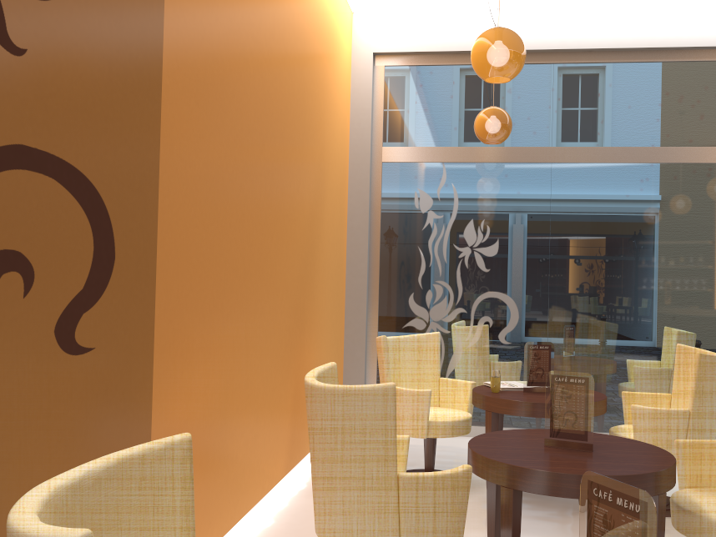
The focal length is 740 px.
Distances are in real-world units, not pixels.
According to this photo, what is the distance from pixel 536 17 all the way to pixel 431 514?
5.14m

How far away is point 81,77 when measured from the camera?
231 cm

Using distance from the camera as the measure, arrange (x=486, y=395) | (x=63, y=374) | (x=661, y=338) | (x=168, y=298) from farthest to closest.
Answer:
1. (x=661, y=338)
2. (x=486, y=395)
3. (x=168, y=298)
4. (x=63, y=374)

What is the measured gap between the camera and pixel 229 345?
3719 millimetres

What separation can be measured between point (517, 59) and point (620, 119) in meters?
3.03

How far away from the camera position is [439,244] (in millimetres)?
6775

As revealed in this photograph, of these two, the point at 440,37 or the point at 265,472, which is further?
the point at 440,37

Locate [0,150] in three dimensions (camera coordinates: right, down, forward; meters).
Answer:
(-0.92, -0.30, 1.94)

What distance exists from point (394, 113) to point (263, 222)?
3.02m

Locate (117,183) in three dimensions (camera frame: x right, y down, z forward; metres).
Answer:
(-0.82, -0.29, 2.55)

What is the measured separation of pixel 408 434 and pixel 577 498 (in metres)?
2.25

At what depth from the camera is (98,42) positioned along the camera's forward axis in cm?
241

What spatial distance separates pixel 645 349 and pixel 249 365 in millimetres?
3959

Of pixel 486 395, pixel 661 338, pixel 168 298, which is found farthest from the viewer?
pixel 661 338

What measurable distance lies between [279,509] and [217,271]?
1736 mm

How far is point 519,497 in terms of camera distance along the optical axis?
2.91 m

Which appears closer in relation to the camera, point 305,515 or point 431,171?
point 305,515

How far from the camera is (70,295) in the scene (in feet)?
7.47

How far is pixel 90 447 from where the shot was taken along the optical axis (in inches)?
95.0

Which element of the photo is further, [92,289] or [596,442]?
[596,442]

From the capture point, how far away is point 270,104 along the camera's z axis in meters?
4.32

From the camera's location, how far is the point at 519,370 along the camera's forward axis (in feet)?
21.8

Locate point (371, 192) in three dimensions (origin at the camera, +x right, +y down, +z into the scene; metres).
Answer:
(0.13, -0.71, 6.88)
